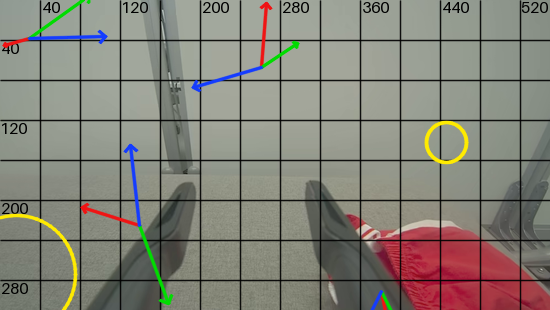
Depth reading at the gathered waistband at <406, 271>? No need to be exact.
245 mm
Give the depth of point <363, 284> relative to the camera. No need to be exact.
69 mm
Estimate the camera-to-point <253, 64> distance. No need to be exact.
652 mm
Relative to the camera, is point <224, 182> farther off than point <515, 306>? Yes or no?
yes
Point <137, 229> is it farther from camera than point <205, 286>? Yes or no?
yes
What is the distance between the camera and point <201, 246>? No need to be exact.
325 mm
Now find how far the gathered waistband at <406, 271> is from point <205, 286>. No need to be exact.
188 mm
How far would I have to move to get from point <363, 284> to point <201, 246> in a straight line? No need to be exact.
290 mm
